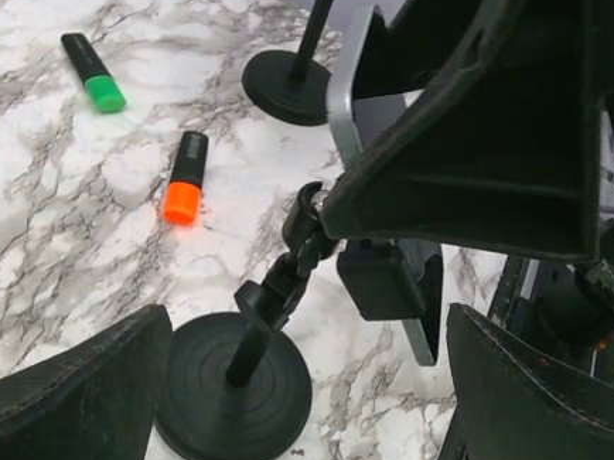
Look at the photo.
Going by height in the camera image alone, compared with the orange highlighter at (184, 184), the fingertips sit lower.
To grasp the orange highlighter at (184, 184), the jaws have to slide left.
